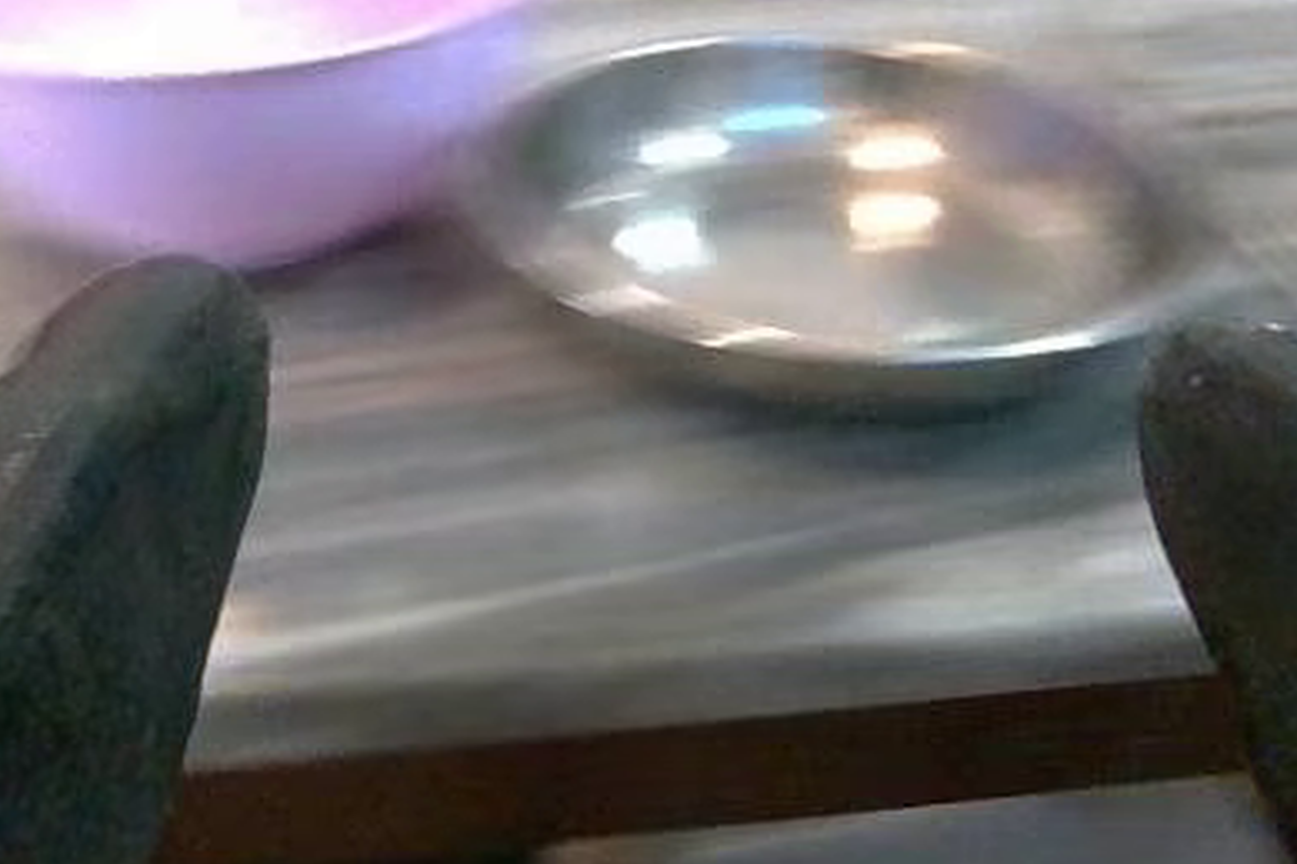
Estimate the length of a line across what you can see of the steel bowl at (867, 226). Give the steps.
Actual span ≈ 15.2 cm
Edge pixels: (460, 209), (1210, 241)
Span in pixels = sqrt((1210 - 460)^2 + (241 - 209)^2) = 751 px
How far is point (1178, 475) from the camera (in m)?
0.097
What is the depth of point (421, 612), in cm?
21.9
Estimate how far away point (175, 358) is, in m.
0.083
